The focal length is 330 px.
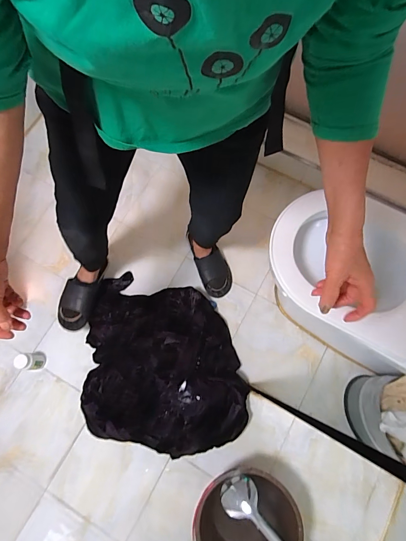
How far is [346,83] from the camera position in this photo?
398 millimetres

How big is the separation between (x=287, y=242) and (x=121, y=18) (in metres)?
0.688

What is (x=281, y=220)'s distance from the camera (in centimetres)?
85.4

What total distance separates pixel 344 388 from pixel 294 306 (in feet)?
1.037

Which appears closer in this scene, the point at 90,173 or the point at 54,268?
the point at 90,173

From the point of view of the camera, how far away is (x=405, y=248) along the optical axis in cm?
86.9

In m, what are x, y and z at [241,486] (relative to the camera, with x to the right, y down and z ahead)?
(0.106, 0.600, 0.927)

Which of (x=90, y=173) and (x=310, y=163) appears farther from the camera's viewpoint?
(x=310, y=163)

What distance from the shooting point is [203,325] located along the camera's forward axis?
1122 millimetres

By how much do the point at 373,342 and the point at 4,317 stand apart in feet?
2.557

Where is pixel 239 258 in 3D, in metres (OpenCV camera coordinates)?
(0.135, -0.044, 1.249)

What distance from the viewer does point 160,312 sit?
111.1 cm

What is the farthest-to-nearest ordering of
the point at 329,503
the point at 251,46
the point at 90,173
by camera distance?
the point at 329,503 → the point at 90,173 → the point at 251,46

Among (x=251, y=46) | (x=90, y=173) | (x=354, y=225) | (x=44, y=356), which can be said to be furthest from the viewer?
(x=44, y=356)

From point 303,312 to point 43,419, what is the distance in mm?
943

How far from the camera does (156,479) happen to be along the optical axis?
105.8cm

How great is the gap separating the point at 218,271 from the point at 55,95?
83.7 cm

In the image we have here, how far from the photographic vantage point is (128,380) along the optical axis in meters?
1.056

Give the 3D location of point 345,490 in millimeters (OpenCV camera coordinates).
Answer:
(429, 662, 1005)

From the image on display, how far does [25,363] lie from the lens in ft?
3.508

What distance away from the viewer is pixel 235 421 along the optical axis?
3.429ft

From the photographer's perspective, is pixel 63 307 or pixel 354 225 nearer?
pixel 354 225

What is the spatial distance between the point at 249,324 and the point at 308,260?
362 millimetres
